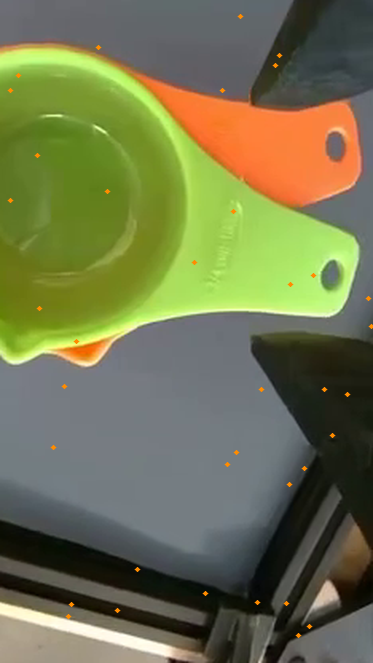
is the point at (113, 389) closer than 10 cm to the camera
No.
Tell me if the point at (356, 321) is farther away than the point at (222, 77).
Yes.
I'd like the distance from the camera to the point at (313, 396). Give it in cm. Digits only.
7.7
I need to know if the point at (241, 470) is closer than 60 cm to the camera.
Yes.
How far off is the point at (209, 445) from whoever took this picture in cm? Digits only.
24.7
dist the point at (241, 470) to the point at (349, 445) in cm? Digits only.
19.3
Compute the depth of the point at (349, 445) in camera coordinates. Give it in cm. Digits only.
6.7
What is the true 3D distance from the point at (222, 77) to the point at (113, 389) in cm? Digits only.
13.9
